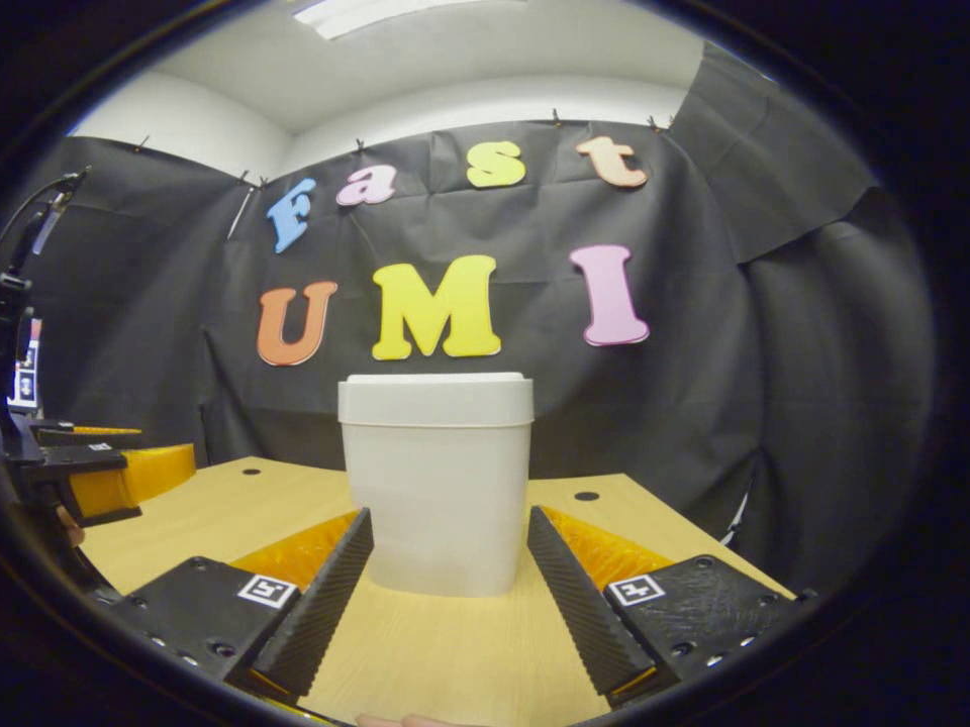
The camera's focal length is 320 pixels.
Input: depth of the lid at (383, 400)
Measure in millimetres. Roughly is fine.
Output: Looks like 300mm.
Input: What is the real-world size of the lid at (383, 400) at its longest? Measure in millimetres. Roughly is fine.
Output: About 188mm.
